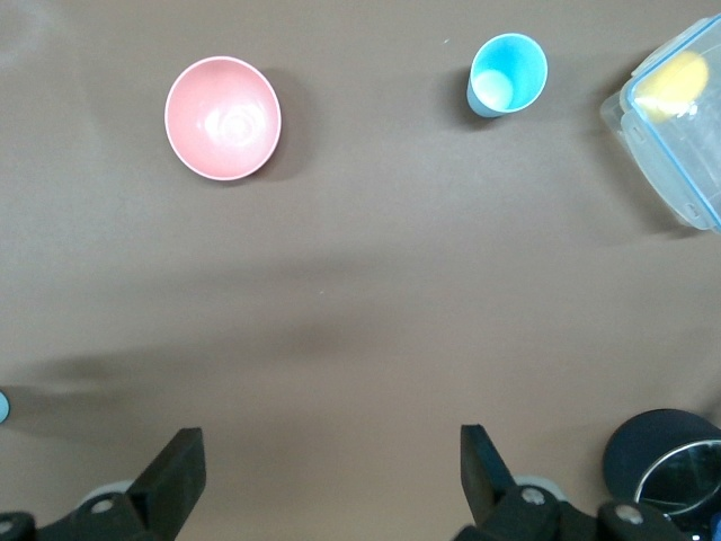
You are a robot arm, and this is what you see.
Query: Measure the black pot located at x=669, y=463 to the pink bowl located at x=222, y=117, straight line.
Result: 68.2 cm.
Query: Grasp planning: width of the pink bowl?
Result: 13.6 cm.
Query: In this picture, how far from the camera is the black pot?
Result: 51.7 cm.
